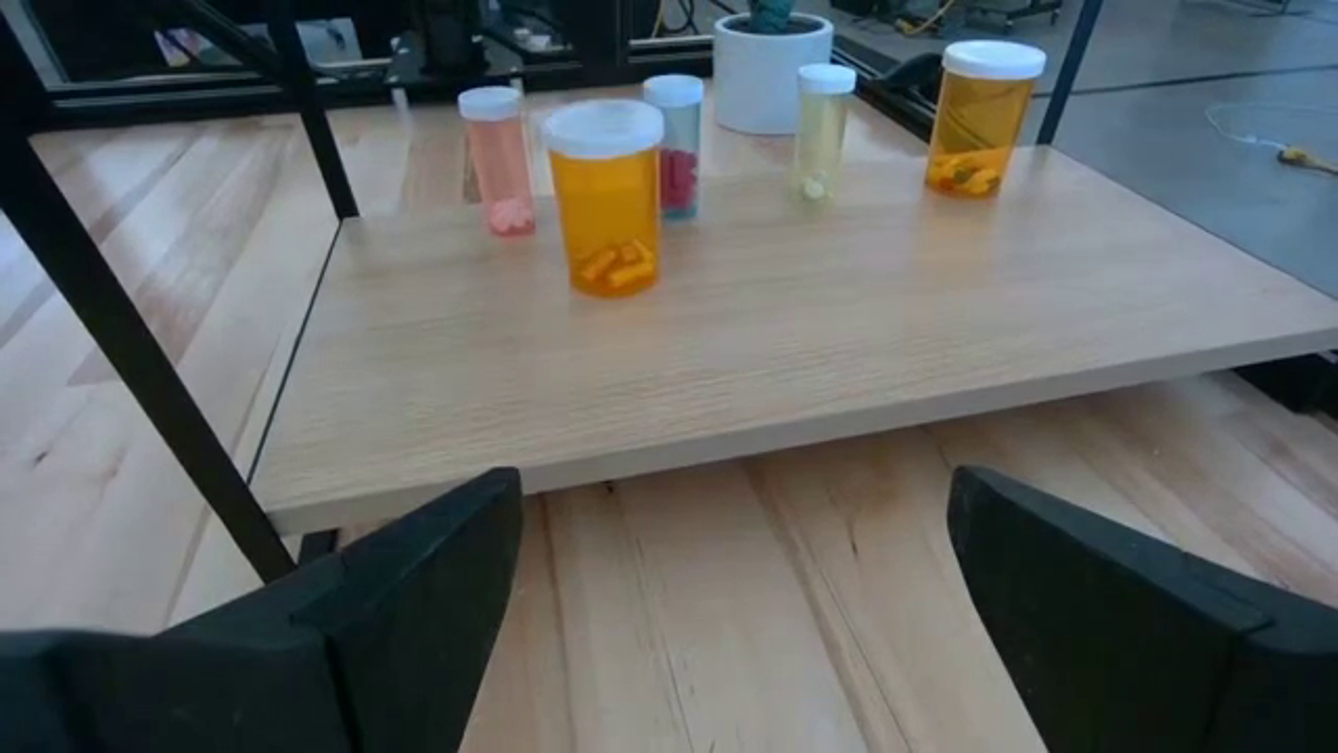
| the small pink bottle at column 490, row 105 length estimate | 6.8 cm |
| gripper opening for the small pink bottle at column 490, row 105 | 2.4 cm |
| camera-to-small pink bottle at column 490, row 105 distance | 30.0 cm |
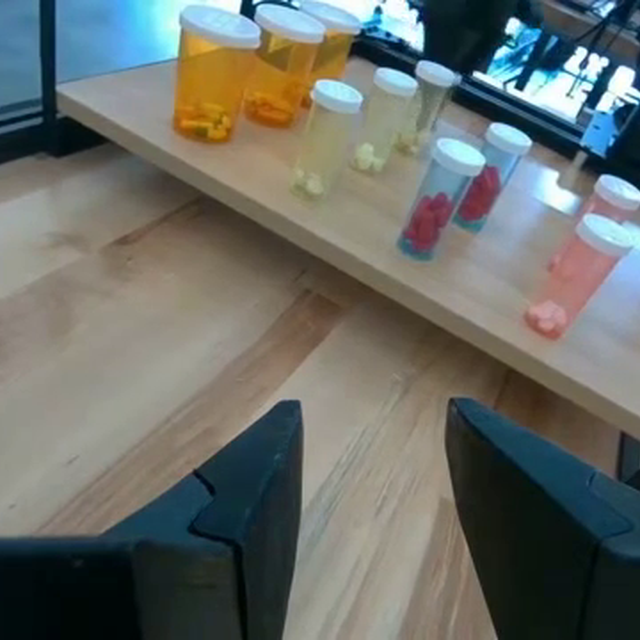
| the pink bottle at column 598, row 246 length estimate | 6.2 cm |
| gripper opening for the round yellowish bottle at column 338, row 100 | 2.4 cm |
| camera-to-pink bottle at column 598, row 246 distance | 26.4 cm |
